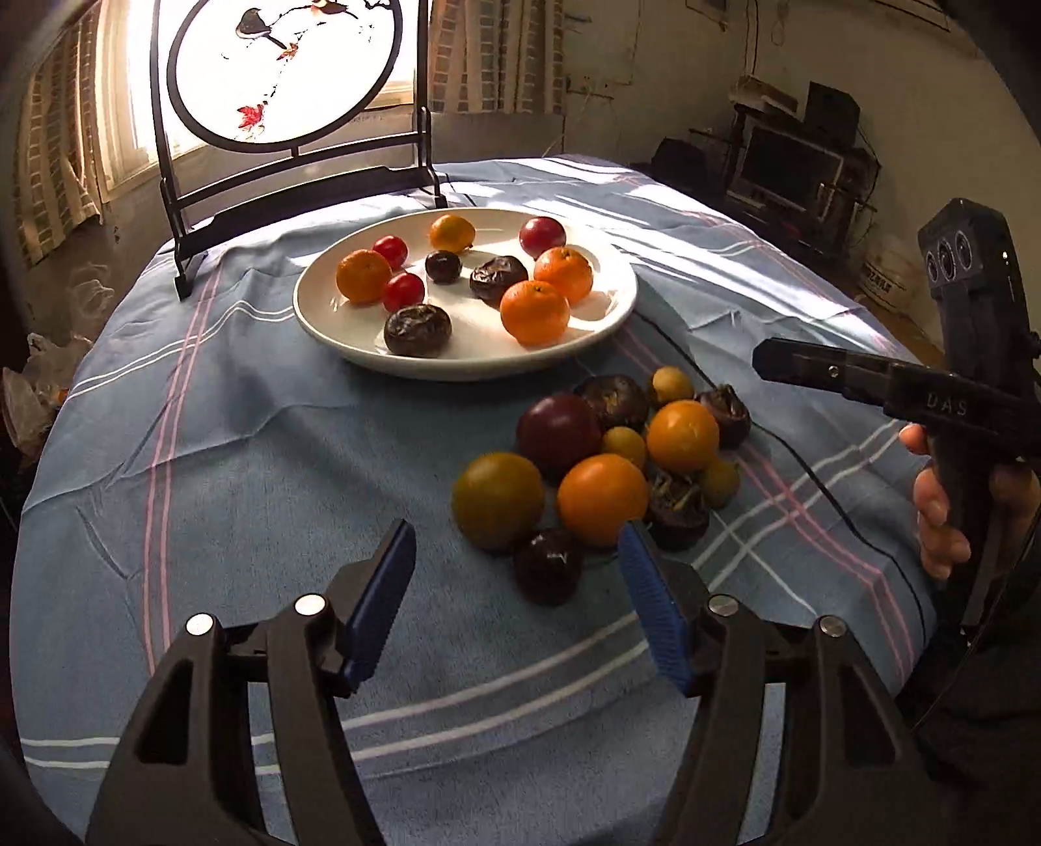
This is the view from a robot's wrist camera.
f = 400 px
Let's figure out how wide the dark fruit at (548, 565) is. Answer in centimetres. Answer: Close to 2.9 centimetres.
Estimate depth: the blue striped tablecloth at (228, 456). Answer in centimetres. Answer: The camera is 18.7 centimetres from the blue striped tablecloth at (228, 456).
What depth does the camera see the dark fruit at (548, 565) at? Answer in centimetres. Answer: Close to 13.9 centimetres.
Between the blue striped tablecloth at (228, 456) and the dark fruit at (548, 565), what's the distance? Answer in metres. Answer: Around 0.187 metres.
